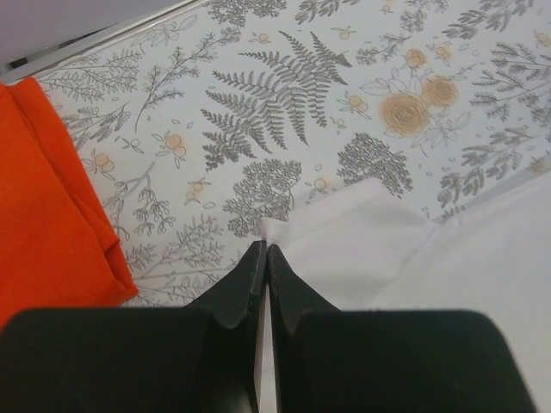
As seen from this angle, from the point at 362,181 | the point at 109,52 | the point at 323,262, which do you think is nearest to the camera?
the point at 323,262

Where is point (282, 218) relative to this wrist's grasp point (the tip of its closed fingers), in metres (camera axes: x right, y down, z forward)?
(0.012, -0.011, 0.110)

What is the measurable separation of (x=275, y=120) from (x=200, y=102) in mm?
65

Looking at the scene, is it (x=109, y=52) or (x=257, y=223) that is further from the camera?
(x=109, y=52)

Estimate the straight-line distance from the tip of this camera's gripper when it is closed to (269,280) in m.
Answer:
0.047

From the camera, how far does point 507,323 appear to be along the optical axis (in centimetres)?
24.6

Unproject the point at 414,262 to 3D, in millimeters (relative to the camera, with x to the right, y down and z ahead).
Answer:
(110, 40, 254)

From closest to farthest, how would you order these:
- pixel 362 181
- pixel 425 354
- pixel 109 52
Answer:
pixel 425 354, pixel 362 181, pixel 109 52

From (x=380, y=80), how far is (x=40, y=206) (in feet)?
0.936

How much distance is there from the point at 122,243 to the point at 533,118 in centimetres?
35.6

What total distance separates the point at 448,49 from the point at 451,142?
92 millimetres

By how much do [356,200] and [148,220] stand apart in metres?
0.159

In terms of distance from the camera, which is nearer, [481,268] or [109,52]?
[481,268]

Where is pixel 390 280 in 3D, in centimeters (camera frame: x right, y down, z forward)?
(9.0, 5.3, 24.9)

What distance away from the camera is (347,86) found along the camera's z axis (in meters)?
0.289

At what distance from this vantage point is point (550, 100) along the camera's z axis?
29.4 centimetres

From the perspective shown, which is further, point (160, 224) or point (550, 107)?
point (550, 107)

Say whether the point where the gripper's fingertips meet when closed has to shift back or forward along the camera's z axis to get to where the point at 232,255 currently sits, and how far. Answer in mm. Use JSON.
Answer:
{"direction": "forward", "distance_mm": 102}

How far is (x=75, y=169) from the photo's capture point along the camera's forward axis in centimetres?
25.5

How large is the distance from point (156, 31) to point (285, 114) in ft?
0.456

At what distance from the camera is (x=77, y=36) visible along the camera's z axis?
0.978 ft

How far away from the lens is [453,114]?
0.287 meters

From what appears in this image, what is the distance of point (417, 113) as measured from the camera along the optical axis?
286 millimetres

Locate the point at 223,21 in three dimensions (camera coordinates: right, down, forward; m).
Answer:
(-0.041, -0.169, 0.301)

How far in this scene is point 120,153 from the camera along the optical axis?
0.879 feet

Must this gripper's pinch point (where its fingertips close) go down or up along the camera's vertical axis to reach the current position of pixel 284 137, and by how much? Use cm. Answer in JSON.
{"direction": "up", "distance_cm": 7.7}

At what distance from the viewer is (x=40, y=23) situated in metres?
0.274
